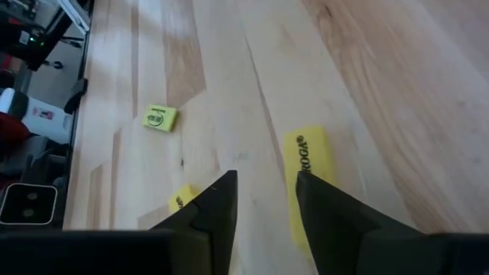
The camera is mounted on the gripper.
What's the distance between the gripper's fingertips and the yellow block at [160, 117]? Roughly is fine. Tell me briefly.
13 cm in a straight line.
